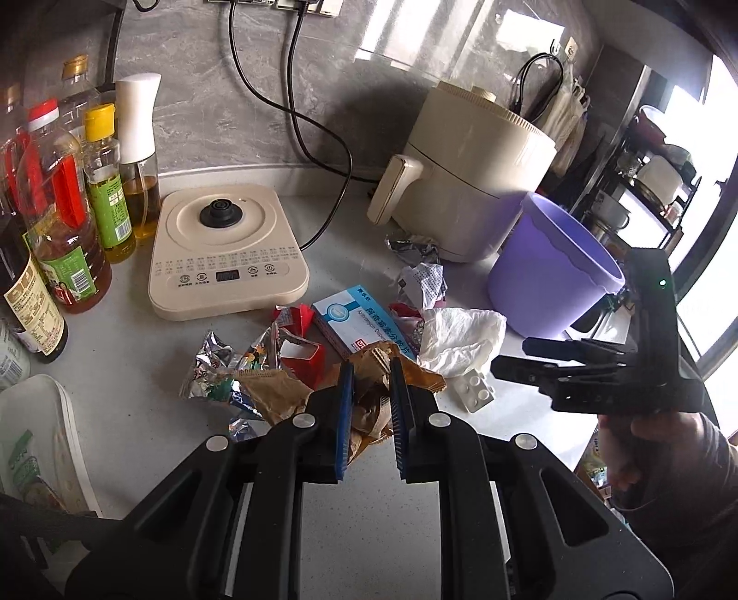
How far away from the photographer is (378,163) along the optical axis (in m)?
0.501

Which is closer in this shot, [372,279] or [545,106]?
[372,279]

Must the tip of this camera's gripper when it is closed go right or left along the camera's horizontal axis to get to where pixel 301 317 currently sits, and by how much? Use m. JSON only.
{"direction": "left", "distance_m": 0.061}

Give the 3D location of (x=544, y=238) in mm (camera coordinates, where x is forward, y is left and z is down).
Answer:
(293, -215, -70)

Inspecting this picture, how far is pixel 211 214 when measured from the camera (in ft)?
0.976

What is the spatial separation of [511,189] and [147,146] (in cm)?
47.5

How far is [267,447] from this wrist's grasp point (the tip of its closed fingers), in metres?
0.071

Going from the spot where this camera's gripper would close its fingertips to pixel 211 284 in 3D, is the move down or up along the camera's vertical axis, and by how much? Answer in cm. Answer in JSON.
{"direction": "up", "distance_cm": 4.6}

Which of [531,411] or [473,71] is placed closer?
[531,411]

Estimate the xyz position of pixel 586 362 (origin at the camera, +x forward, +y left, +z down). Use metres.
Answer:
(0.193, -0.194, 0.059)

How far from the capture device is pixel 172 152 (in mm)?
288

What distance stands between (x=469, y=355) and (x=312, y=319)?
0.534 feet

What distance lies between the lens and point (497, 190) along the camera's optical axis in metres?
0.343

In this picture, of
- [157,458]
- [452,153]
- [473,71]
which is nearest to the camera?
[157,458]

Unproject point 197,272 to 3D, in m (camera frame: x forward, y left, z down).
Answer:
(0.245, 0.170, -0.023)

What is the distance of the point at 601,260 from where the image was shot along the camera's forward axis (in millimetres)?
347

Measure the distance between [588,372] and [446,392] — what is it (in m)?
0.162

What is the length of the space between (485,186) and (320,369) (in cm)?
30.8

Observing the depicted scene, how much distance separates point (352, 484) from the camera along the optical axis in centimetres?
18.9

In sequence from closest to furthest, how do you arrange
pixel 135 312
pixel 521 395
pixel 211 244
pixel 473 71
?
1. pixel 135 312
2. pixel 211 244
3. pixel 521 395
4. pixel 473 71

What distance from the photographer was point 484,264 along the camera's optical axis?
19.18 inches

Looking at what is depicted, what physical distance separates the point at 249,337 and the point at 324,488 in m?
0.151

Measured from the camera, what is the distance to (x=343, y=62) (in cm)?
31.2

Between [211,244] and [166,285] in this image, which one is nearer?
[166,285]

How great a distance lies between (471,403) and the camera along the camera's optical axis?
0.266 metres

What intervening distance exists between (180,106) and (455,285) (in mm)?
469

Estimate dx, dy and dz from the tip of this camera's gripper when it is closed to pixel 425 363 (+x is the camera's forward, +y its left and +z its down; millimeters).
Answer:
(128, -55, 29)
